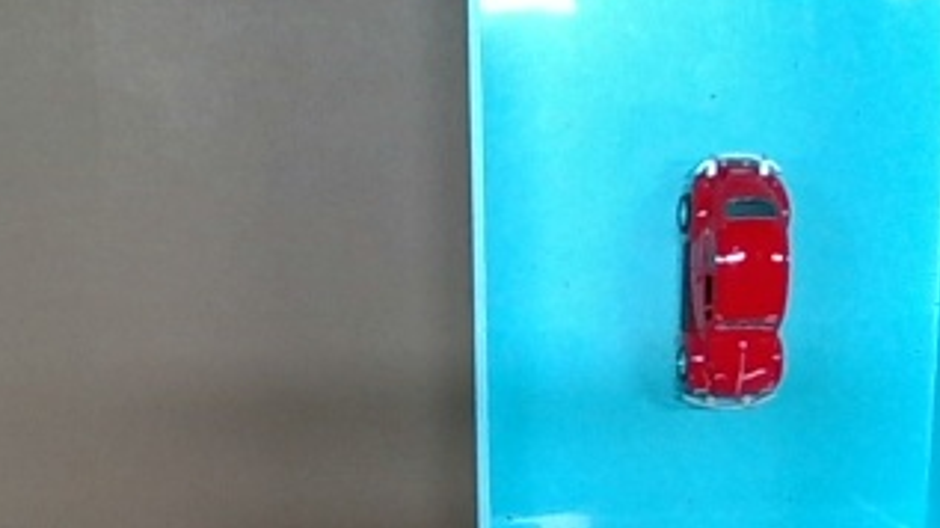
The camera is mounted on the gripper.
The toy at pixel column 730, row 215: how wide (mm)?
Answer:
45
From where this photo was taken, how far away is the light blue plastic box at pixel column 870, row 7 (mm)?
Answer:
523
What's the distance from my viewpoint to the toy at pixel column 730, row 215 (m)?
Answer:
0.503
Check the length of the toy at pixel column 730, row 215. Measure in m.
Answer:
0.111
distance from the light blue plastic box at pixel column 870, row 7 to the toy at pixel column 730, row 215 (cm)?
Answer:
12.3
